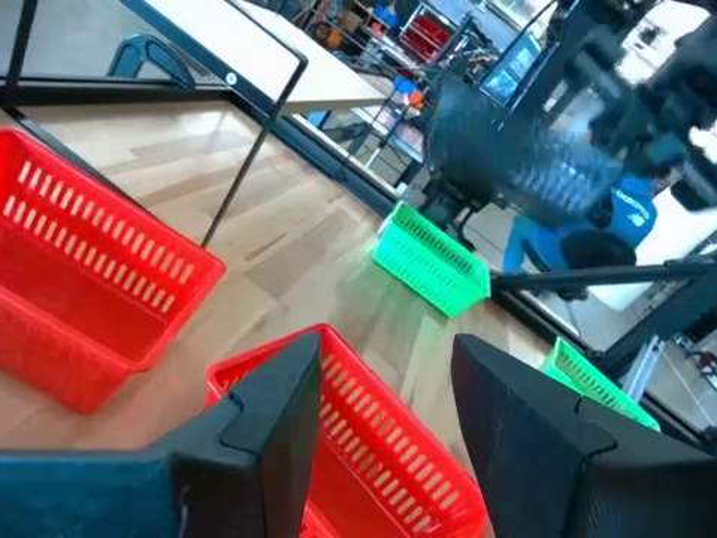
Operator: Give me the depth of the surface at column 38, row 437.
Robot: About 0.216 m.
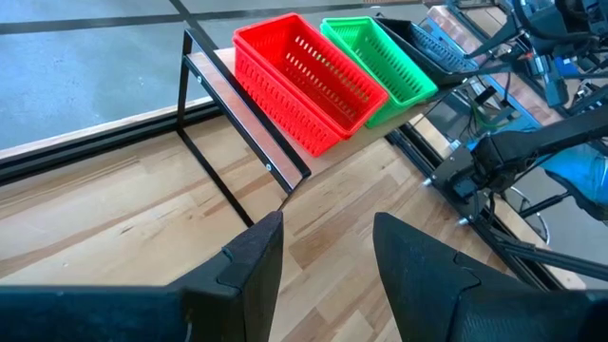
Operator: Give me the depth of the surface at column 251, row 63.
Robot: About 0.300 m.
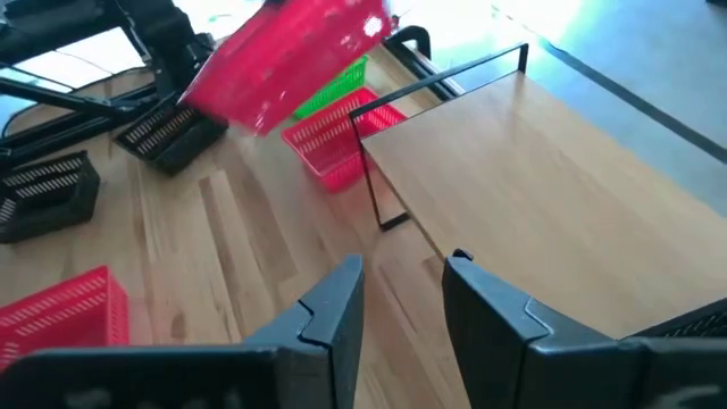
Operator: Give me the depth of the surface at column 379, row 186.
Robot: About 0.534 m.
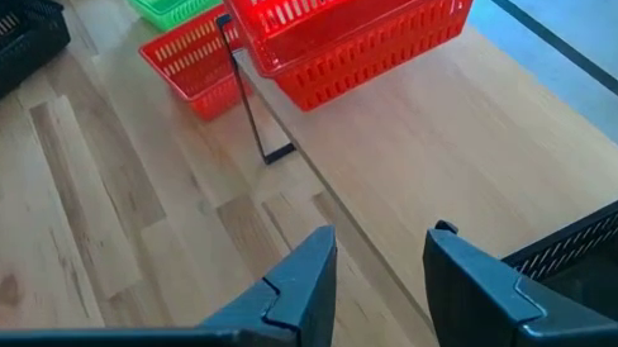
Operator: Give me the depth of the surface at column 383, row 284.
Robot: About 0.394 m.
